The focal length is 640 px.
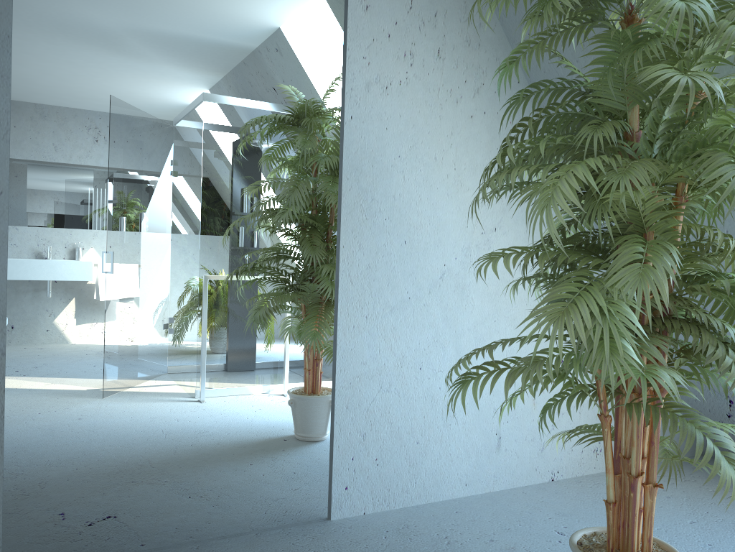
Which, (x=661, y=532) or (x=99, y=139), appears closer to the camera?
(x=99, y=139)

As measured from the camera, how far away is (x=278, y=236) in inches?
91.1

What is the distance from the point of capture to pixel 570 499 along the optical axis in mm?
2744

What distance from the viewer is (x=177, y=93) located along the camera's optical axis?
6.99ft

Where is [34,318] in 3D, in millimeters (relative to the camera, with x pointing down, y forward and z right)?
(129, 1955, -1024)

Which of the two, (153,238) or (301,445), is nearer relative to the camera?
(153,238)

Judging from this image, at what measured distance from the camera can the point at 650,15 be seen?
4.36ft

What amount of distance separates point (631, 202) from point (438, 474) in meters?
1.59

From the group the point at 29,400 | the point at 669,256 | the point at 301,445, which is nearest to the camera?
the point at 669,256

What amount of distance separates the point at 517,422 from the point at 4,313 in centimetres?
208

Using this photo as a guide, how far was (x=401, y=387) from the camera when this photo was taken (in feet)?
8.43

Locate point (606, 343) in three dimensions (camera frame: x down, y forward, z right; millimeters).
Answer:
(138, 1290, 484)

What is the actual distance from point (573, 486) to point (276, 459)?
1.43 meters

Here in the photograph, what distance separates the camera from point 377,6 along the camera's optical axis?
96.5 inches

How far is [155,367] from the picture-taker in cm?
213

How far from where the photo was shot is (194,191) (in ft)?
7.12

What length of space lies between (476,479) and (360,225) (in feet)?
4.03

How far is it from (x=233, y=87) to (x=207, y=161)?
0.28 m

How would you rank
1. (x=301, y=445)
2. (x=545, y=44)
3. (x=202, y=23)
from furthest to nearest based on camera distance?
(x=301, y=445) → (x=202, y=23) → (x=545, y=44)

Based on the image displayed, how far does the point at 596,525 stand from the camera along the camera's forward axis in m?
2.48

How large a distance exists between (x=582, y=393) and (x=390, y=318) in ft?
3.19

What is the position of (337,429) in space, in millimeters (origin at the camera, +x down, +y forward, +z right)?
(588, 2442, -114)
